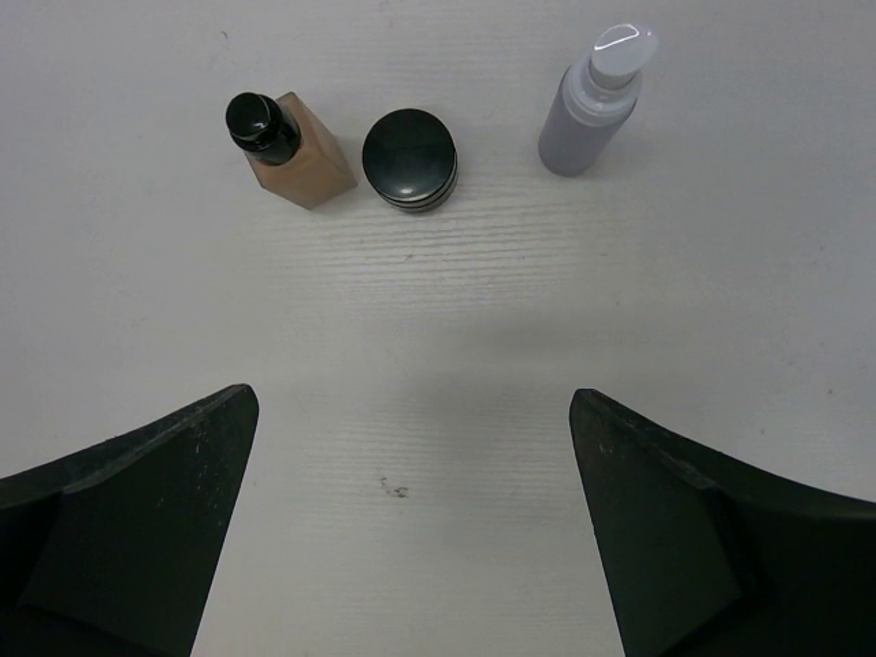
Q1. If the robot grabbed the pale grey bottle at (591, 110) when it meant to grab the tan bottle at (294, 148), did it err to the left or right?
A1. Right

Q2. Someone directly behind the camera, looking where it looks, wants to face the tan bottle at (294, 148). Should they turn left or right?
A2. Left

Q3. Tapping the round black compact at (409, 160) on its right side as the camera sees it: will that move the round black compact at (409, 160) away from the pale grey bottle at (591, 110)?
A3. Yes

